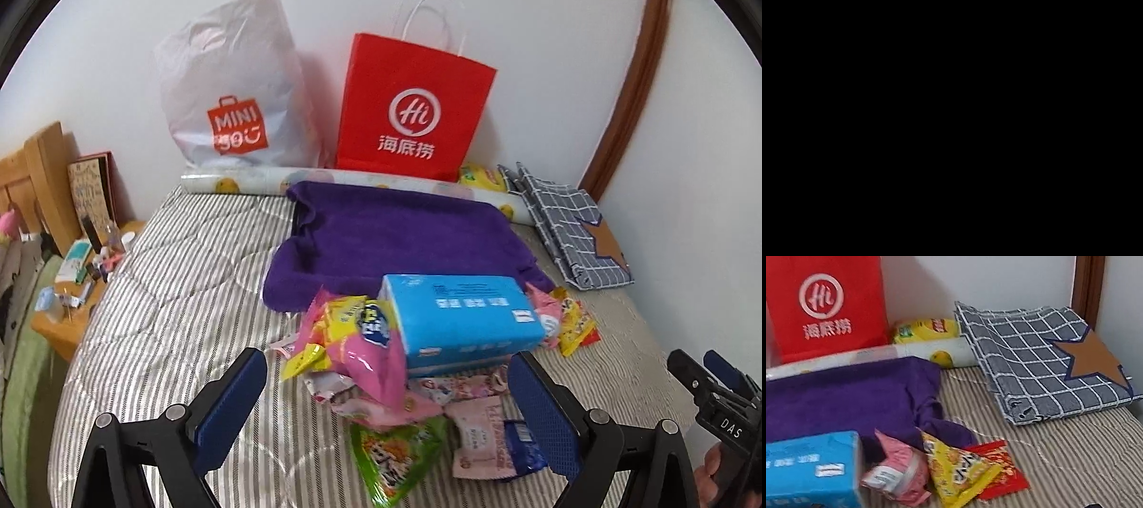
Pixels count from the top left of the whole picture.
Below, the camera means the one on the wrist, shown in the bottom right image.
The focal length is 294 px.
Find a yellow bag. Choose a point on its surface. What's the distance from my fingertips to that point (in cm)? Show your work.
Where the fingertips would meet: pixel (960, 504), depth ≈ 12.9 cm
Yellow bag: pixel (958, 473), depth ≈ 28.9 cm
Forward = object depth − fingertip depth = 28.9 − 12.9 = 16.0 cm
Right of the fingertips ≈ -0.1 cm
Down from the fingertips ≈ 1.3 cm
Distance = √(forward² + right² + down²) = √(16.0² + (-0.1)² + 1.3²) = 16.1 cm
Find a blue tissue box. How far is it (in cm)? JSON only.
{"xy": [796, 473], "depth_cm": 24.8}
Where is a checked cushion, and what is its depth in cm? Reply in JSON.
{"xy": [1047, 363], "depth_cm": 47.9}
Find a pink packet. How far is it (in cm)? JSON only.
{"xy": [898, 473], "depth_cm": 27.1}
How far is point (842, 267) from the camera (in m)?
0.425
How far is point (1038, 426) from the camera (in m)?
0.395
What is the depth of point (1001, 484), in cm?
30.1
